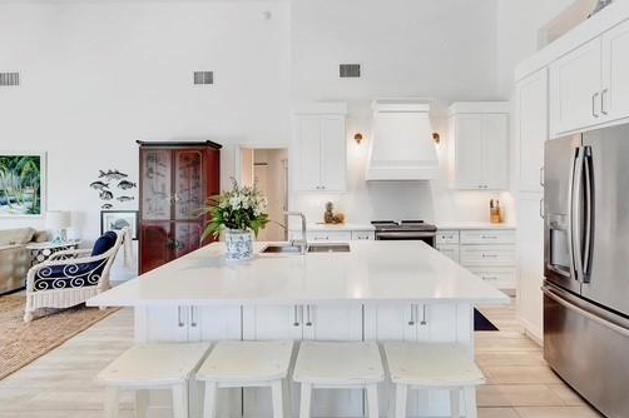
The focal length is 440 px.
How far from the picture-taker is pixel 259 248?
3.51 meters

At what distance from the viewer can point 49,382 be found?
323cm

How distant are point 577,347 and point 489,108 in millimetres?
3462

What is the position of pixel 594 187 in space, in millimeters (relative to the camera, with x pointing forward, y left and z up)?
(2478, -1653, 130)

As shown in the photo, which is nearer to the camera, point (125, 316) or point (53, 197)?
point (125, 316)

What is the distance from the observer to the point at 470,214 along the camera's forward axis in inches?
227

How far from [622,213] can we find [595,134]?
20.2 inches

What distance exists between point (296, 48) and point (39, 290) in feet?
13.4

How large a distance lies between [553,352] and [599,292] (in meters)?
0.83

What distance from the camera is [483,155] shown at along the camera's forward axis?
5.43 metres

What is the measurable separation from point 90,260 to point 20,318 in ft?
2.74

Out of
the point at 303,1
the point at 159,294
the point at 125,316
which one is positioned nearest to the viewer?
the point at 159,294

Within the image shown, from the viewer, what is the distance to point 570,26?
14.8 feet

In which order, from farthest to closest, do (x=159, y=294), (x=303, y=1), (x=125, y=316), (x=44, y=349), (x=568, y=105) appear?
(x=303, y=1), (x=125, y=316), (x=44, y=349), (x=568, y=105), (x=159, y=294)

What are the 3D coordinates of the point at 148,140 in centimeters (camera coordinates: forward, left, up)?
(623, 233, 97)

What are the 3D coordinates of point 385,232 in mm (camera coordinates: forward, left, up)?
(5201, -855, -272)

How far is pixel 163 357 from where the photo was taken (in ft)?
6.58

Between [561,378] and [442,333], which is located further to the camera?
[561,378]

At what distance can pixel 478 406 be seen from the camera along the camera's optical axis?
270cm

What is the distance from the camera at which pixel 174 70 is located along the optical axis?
618 centimetres

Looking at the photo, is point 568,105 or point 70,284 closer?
point 568,105

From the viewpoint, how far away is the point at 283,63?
6.08 metres

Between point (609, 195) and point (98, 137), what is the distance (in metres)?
6.21
